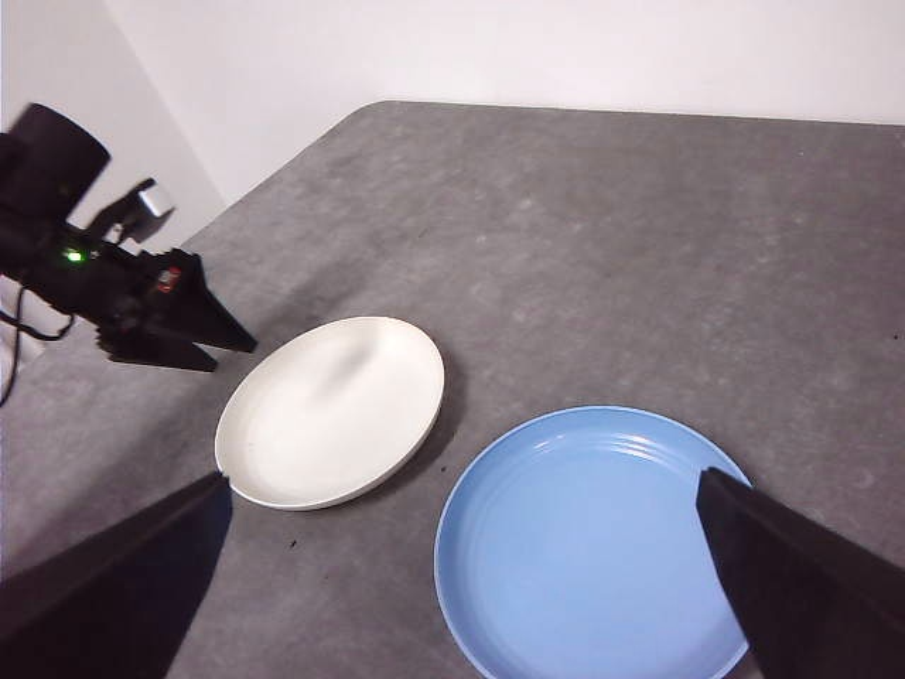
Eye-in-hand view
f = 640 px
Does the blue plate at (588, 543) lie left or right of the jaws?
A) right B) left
A
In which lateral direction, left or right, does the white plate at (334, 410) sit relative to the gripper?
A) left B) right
A
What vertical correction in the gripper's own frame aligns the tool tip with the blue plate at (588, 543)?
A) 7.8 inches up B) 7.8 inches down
B
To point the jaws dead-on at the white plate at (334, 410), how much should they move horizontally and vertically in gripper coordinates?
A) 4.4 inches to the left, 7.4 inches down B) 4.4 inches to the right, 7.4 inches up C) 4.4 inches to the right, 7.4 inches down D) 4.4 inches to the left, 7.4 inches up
A
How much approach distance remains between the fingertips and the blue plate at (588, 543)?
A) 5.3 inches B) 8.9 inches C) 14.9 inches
B
